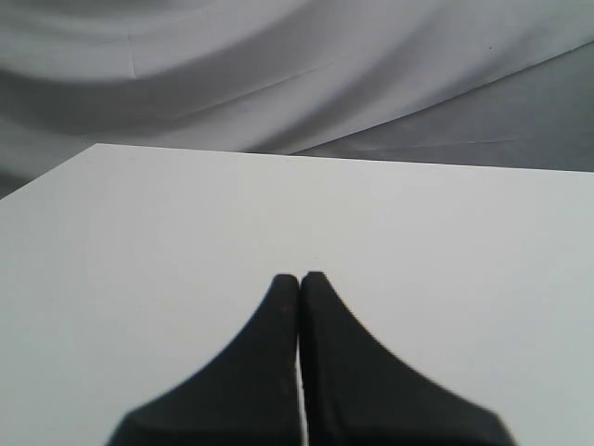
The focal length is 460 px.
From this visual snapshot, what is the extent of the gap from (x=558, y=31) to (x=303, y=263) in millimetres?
1052

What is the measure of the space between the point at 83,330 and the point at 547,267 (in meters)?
0.431

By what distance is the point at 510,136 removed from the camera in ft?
4.217

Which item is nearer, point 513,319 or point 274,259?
point 513,319

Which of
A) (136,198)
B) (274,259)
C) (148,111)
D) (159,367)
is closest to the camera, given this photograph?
(159,367)

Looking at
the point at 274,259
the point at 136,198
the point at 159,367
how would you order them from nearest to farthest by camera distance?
the point at 159,367, the point at 274,259, the point at 136,198

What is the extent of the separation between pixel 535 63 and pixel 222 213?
3.310 feet

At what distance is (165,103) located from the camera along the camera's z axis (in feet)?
3.960

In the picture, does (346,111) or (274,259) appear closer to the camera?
(274,259)

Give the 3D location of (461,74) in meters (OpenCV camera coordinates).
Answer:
(0.434, -0.333, 1.201)

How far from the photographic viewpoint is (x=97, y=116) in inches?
48.96

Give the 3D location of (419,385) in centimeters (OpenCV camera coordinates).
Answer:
(1.7, 2.6, 6.5)

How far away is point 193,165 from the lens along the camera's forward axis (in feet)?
2.291

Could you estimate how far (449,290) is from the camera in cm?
42.4

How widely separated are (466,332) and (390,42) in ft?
2.999

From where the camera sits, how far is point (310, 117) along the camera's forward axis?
123.6 centimetres

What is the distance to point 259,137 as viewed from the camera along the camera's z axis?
125.3 cm

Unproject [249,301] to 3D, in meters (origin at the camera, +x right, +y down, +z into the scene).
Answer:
(-0.042, 0.090, 0.417)

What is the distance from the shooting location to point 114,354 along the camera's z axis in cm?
36.4

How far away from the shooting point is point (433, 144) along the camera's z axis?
51.92 inches

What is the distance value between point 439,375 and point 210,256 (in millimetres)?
253

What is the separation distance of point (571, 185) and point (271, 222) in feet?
1.307

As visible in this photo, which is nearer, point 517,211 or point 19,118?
point 517,211
